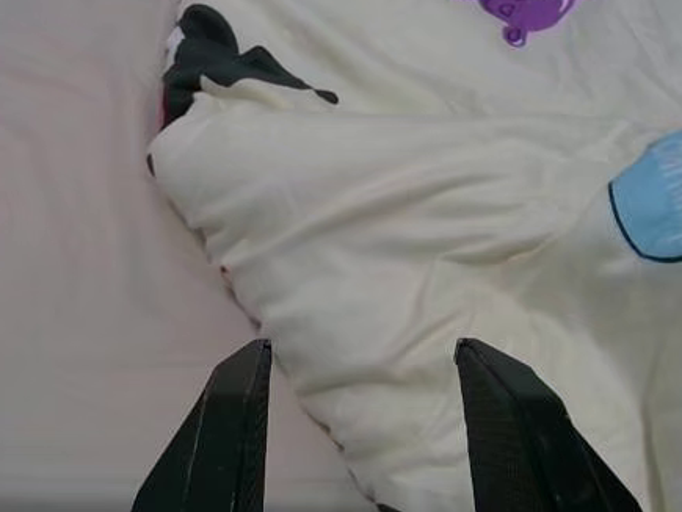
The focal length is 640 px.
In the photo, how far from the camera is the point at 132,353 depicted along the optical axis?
1.296ft

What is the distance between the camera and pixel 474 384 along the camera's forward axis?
0.350 ft

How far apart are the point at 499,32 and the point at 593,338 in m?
0.280

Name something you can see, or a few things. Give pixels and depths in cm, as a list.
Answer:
- quilt (430,212): 29.8 cm

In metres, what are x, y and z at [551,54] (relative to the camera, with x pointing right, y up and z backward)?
(0.145, 0.140, -0.458)

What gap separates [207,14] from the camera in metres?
0.504

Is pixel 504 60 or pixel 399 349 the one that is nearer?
pixel 399 349

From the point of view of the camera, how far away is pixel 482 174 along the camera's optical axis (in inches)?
11.53

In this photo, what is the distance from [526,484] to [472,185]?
226 millimetres

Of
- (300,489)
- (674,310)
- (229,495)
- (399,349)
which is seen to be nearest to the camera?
(229,495)

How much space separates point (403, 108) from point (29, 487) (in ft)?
1.087

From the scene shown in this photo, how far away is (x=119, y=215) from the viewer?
460mm

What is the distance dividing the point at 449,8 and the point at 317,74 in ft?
0.378

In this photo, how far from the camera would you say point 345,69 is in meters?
0.458

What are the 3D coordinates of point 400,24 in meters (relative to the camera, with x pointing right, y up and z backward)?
(0.043, 0.170, -0.481)

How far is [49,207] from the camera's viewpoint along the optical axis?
473 mm

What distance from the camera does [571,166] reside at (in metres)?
0.288

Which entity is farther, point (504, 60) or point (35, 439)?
point (504, 60)
